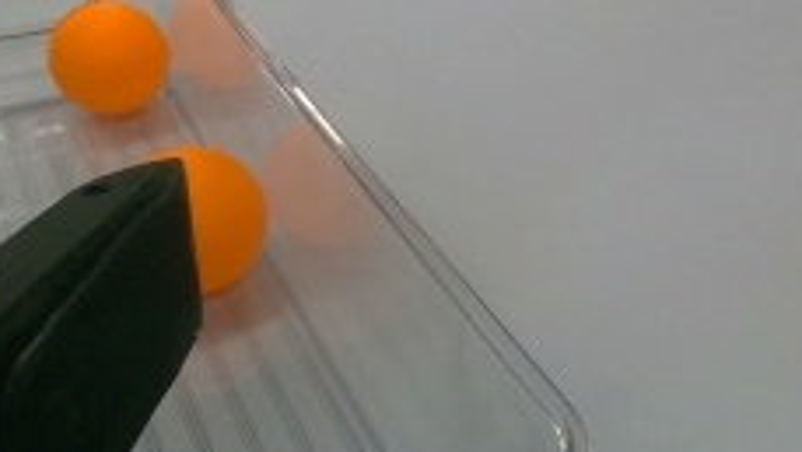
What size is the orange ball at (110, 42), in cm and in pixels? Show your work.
Real size ≈ 3.9 cm
Edge pixels: (110, 1), (110, 113)
Size in the image = 113 - 1 = 112 px
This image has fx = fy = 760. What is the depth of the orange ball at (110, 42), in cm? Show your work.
Depth = focal length * real size / size in the image = 760 * 3.9 / 112 = 26.5 cm
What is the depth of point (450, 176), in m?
0.272
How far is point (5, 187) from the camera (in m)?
0.245
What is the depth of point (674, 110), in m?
0.323
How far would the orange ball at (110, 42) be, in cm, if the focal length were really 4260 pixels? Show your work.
Depth = focal length * real size / size in the image = 4260 * 3.9 / 112 = 148.3 cm
